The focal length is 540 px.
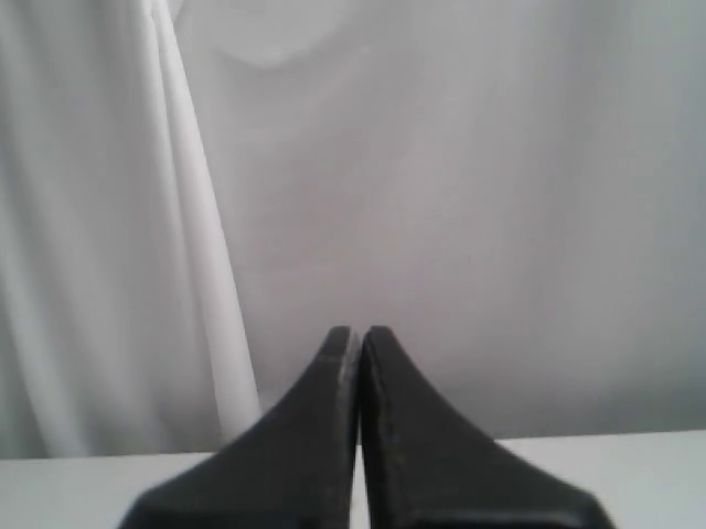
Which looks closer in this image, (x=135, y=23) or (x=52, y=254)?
(x=135, y=23)

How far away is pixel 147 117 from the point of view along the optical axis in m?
0.76

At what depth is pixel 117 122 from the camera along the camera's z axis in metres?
0.79

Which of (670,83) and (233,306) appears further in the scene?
(233,306)

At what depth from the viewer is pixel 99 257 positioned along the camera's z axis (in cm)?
87.3

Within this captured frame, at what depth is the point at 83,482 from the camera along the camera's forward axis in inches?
30.66

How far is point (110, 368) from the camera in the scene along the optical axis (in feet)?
3.00

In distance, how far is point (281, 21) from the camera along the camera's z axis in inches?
27.25

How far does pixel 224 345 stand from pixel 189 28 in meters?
0.45

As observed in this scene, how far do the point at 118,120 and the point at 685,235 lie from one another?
759 mm

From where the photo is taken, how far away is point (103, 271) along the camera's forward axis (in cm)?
87.7

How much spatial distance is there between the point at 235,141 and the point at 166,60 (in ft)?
0.47

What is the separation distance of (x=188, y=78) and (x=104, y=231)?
0.29 m

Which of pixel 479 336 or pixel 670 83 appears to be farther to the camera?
pixel 479 336

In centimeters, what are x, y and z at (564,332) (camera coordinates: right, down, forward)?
(27.7, 11.7, 71.7)

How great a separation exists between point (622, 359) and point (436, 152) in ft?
1.17

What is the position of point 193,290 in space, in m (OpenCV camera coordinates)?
(-0.242, 0.073, 0.831)

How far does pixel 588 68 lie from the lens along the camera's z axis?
0.64 metres

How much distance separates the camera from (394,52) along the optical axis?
2.262ft

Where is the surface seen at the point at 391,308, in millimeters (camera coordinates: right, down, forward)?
(57, 95, 795)

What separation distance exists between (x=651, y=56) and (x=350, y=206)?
1.336 ft
